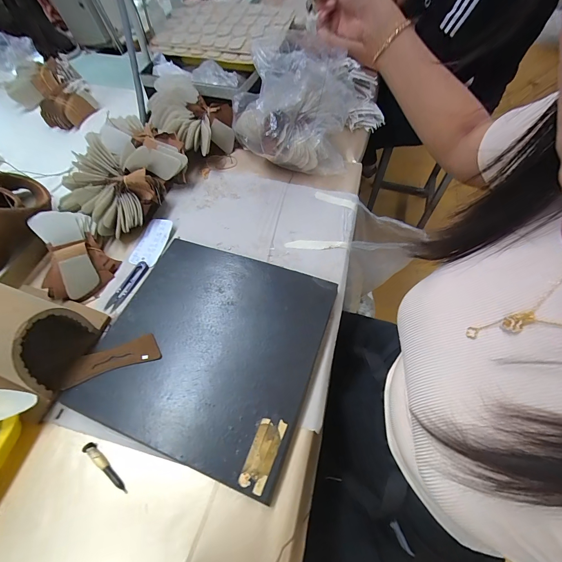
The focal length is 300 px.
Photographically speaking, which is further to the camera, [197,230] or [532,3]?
[532,3]

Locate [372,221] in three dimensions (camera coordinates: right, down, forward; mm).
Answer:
(205, -135, 674)

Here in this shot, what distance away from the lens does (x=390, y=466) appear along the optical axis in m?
0.39

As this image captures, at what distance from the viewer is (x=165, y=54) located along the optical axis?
0.72 metres

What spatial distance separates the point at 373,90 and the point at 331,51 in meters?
0.15

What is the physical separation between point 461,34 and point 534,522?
1008 mm

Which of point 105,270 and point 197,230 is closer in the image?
point 105,270

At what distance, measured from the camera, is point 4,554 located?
0.34 meters

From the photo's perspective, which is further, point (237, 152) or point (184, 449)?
point (237, 152)

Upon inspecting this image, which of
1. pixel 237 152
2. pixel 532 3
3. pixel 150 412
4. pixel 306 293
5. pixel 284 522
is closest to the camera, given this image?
pixel 284 522

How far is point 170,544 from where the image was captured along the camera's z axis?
1.119ft

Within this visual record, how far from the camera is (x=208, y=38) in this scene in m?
0.74

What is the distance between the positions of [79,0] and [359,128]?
82.7 centimetres

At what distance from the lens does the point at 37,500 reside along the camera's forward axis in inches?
14.38

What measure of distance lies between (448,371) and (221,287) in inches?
13.61

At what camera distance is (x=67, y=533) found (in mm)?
350

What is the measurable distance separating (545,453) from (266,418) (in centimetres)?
28.9

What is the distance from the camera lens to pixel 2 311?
0.35 meters

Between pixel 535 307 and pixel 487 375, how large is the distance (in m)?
0.05

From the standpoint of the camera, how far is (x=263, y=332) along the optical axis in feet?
1.48

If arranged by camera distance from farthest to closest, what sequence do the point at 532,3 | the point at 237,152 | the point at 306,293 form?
the point at 532,3
the point at 237,152
the point at 306,293

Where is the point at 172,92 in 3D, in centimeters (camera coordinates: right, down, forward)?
(-22.6, -39.4, 62.6)

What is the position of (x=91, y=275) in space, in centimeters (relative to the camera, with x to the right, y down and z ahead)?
(-31.8, -1.0, 50.4)
